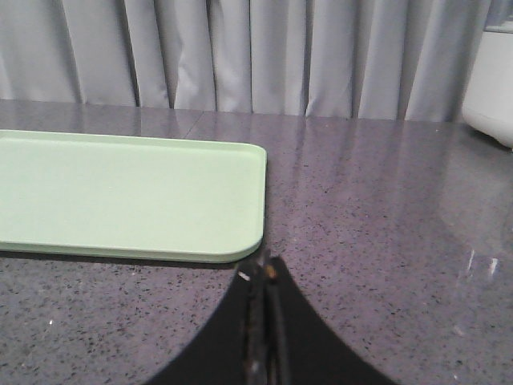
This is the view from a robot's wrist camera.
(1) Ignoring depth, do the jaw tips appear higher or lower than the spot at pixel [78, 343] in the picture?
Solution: Higher.
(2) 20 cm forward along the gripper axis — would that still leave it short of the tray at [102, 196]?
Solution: Yes.
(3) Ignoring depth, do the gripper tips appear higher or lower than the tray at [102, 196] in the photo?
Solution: Lower.
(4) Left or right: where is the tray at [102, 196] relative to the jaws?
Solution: left
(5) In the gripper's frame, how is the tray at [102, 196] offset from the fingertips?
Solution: 15.0 cm left, 7.4 cm down, 25.3 cm forward.
